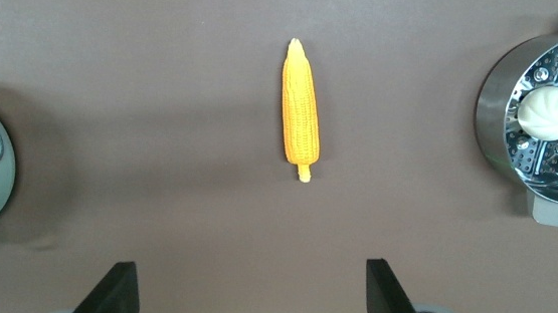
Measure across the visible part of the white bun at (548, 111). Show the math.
Real size ~ 7.9 cm
Opposite edges: (548, 86), (548, 140)
Size in the image = 140 - 86 = 54 px
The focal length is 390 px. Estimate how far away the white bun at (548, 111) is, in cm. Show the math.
Depth = focal length * real size / size in the image = 390 * 7.9 / 54 = 57.1 cm
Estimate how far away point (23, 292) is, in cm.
64.5
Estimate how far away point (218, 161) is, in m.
0.601
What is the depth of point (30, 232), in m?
0.624
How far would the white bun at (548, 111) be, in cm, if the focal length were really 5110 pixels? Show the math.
Depth = focal length * real size / size in the image = 5110 * 7.9 / 54 = 747.6 cm
